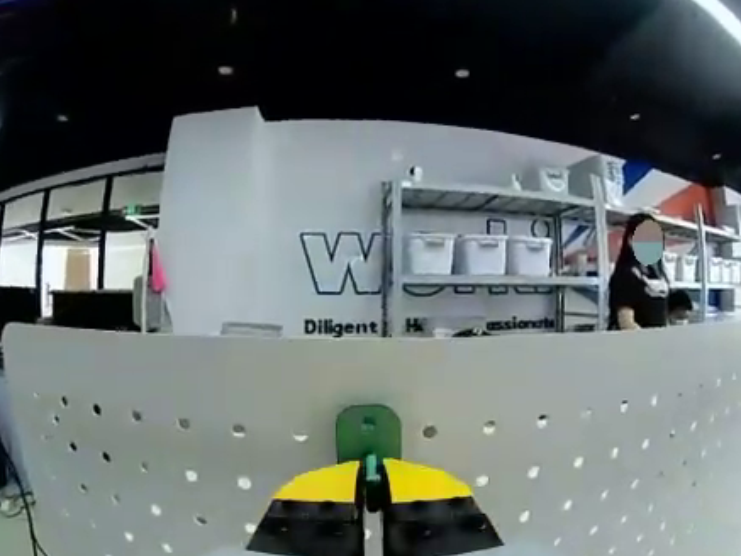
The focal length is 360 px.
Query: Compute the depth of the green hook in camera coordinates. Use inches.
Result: 5.0
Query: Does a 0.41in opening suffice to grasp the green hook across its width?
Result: No
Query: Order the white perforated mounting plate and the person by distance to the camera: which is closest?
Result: white perforated mounting plate
